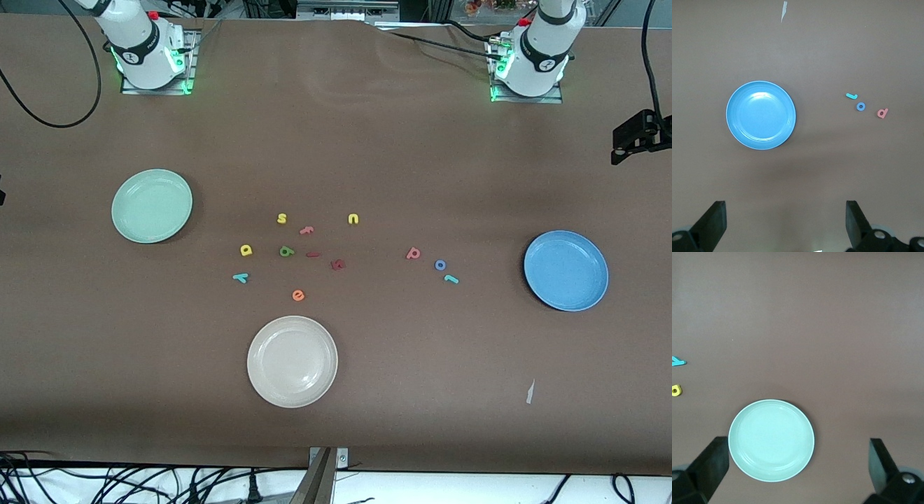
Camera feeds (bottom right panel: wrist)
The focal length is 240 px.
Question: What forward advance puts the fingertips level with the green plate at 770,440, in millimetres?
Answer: 386 mm

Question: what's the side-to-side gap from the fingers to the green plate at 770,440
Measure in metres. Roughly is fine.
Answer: left by 0.09 m

